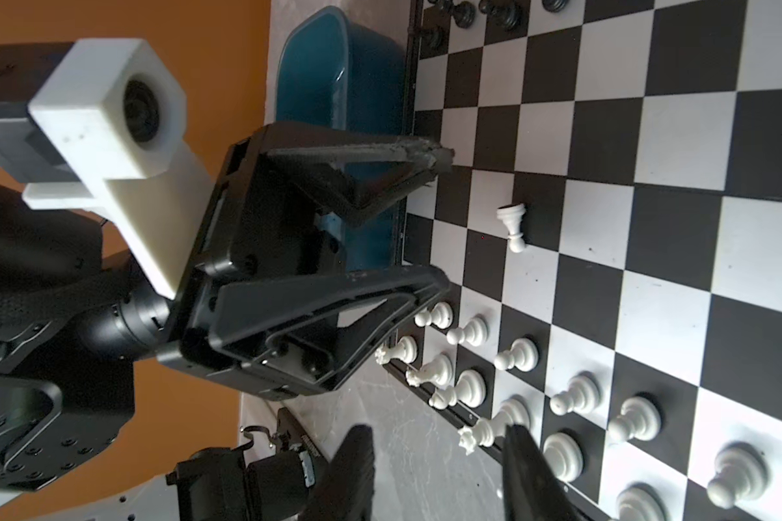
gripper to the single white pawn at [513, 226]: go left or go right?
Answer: Right
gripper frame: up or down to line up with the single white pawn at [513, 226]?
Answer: Down
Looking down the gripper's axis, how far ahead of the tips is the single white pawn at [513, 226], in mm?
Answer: Approximately 151 mm
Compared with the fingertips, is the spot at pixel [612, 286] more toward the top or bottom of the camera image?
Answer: Top
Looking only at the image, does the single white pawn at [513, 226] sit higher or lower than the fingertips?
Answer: Higher
